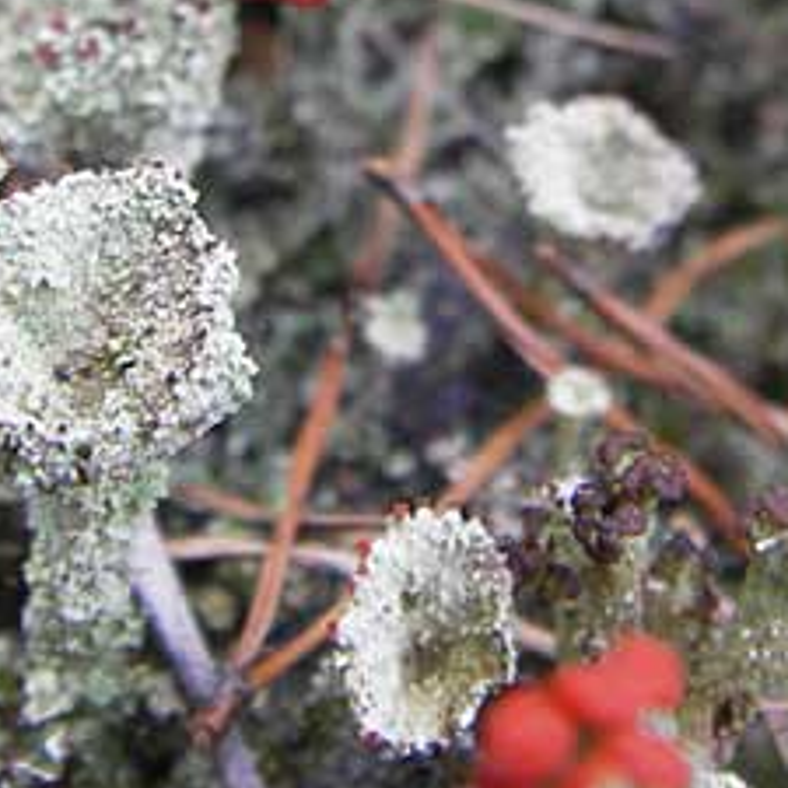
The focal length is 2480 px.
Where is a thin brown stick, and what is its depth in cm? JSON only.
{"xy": [295, 502], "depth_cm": 10.1}
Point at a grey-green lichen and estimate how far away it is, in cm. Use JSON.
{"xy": [89, 390], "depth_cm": 8.4}
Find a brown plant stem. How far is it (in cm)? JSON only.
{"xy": [534, 15], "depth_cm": 11.7}
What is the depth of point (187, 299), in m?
0.085
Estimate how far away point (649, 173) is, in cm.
10.4
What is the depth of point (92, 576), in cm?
8.9
